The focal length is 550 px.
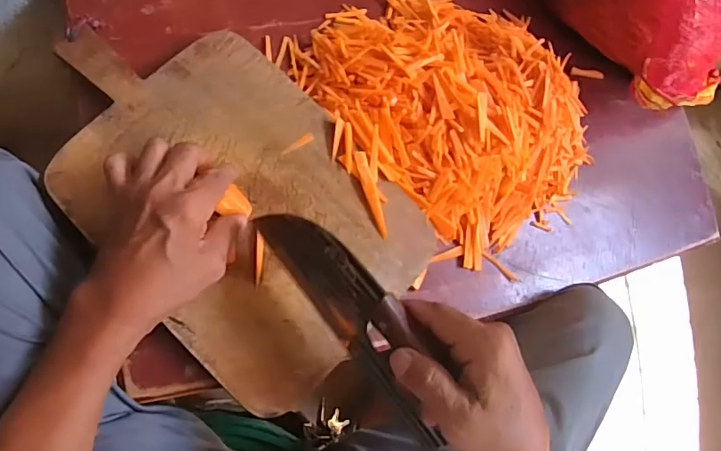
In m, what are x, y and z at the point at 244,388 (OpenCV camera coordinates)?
(-0.090, 0.131, 0.418)

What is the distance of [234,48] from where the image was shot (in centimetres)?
48.2

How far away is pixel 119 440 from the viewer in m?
0.363

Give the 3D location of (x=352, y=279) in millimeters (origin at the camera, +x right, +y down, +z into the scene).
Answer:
(-5, 37, 377)

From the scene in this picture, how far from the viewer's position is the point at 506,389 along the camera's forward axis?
32.9 cm

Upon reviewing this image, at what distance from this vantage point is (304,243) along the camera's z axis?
395 mm

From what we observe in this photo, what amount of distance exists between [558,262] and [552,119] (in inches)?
6.17

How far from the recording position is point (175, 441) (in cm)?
40.5

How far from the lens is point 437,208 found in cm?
52.0

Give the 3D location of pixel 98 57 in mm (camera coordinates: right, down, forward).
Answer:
(-230, -160, 441)

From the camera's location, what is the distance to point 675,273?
1.270 meters

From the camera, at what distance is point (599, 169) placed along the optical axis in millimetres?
652

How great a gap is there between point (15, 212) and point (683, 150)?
871 mm

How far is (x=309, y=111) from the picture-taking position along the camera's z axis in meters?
0.494

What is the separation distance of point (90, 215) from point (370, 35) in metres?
0.323
